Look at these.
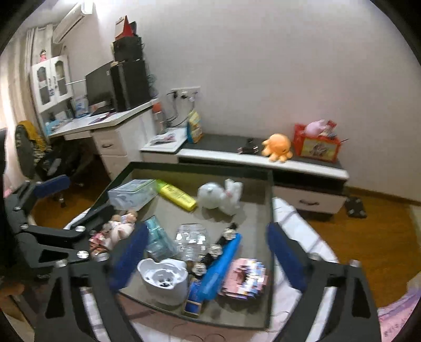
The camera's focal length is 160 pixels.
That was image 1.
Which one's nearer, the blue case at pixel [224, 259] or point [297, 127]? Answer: blue case at pixel [224, 259]
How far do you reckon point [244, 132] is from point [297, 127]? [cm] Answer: 42.1
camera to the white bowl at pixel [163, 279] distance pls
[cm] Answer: 14.2
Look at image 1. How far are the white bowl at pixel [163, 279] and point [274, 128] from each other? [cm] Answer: 121.0
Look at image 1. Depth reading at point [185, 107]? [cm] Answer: 119.0
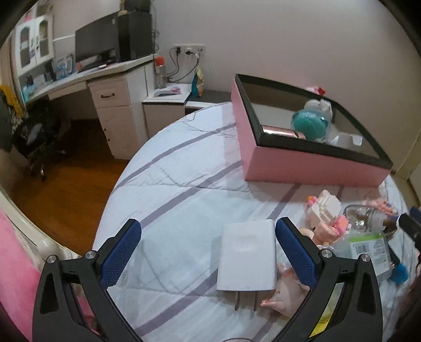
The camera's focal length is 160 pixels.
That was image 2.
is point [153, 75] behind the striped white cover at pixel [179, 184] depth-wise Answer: Yes.
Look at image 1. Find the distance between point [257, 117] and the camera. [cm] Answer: 109.3
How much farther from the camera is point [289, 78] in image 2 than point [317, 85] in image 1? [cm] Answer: 23.1
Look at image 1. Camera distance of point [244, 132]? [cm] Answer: 120.0
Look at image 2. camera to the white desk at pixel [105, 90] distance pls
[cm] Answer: 73.4
